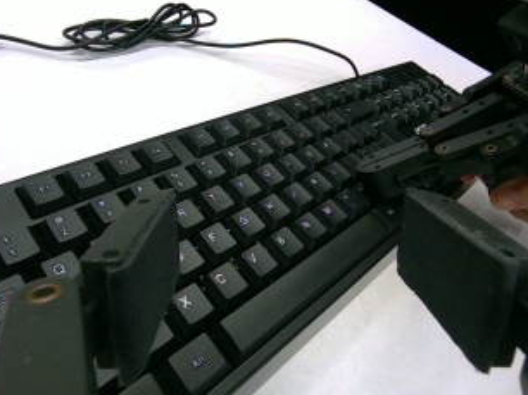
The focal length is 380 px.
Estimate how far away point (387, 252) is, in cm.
20.7
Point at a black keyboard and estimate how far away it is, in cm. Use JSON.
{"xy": [287, 231], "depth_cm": 18.8}
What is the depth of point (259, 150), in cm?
22.3
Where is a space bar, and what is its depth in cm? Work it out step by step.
Location: (270, 311)
Edges: (293, 269), (315, 298)
Size in the image = sqrt((315 - 293)**2 + (298 - 269)**2) = 36 px
Actual size ~ 1.6 cm
Distance = focal length * actual size / size in the image = 380 * 1.6 / 36 = 16.9 cm
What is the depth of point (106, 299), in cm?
6.7
